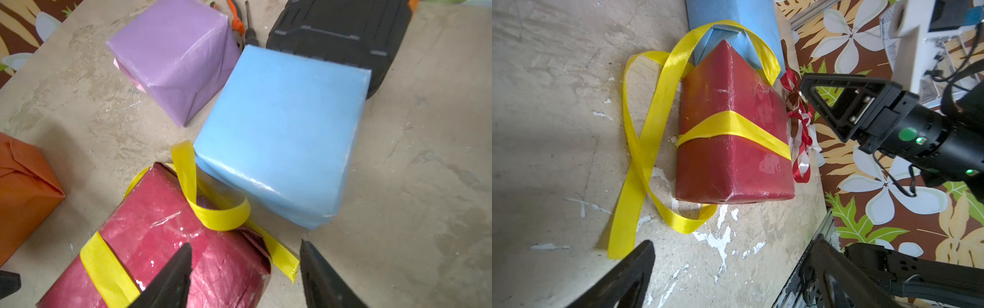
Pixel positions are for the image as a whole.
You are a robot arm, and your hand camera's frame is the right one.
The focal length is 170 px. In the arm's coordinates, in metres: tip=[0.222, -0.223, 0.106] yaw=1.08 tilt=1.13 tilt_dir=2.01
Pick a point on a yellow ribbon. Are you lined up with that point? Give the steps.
Yellow ribbon: pixel (724, 128)
Where the gripper would land if it went straight down: (652, 238)
Error right in the picture ≈ 0.009 m
Error up in the picture ≈ 0.079 m
Picture right, in the arm's axes = (cos(yaw), sin(yaw)) = (cos(1.08), sin(1.08)) = (0.471, 0.882)
Picture up, in the arm's axes = (-sin(yaw), cos(yaw)) = (-0.882, 0.471)
Move = error right × picture right + error up × picture up = 0.009 × (0.471, 0.882) + 0.079 × (-0.882, 0.471) = (-0.065, 0.045) m
Goal = tip + move = (0.222, -0.223) + (-0.065, 0.045) = (0.157, -0.178) m
Distance to move = √((-0.065)² + 0.045²) = 0.079 m
Lined up (within 0.02 m)? 0.079 ≥ 0.02, so no
